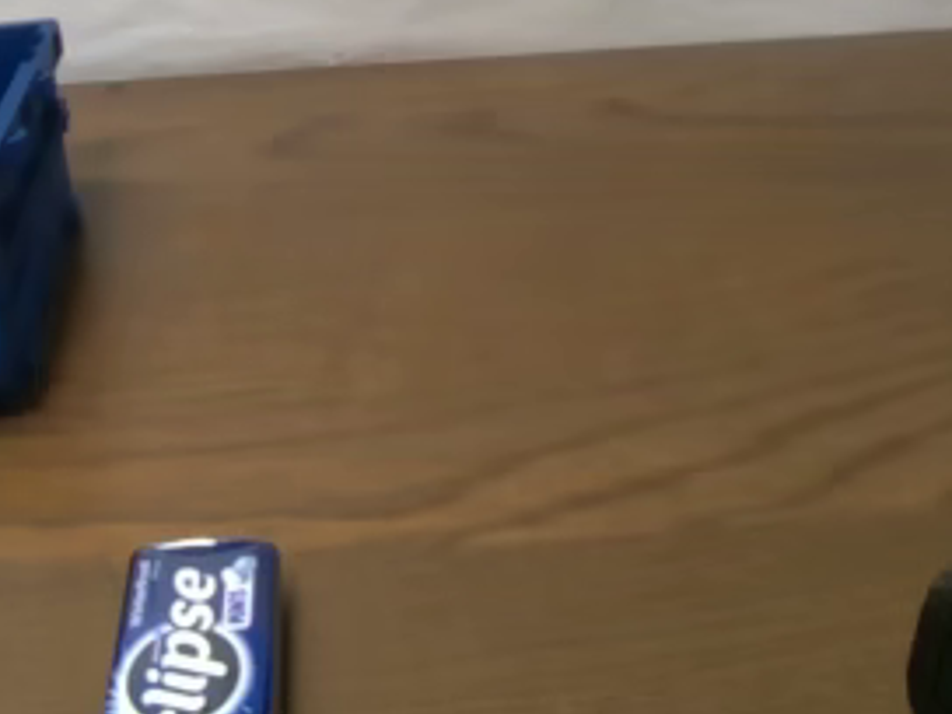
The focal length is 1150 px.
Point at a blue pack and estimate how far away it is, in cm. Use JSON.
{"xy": [194, 694], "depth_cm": 25.7}
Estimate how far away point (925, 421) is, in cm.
36.2
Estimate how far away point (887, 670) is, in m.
0.283
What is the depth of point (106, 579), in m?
0.320
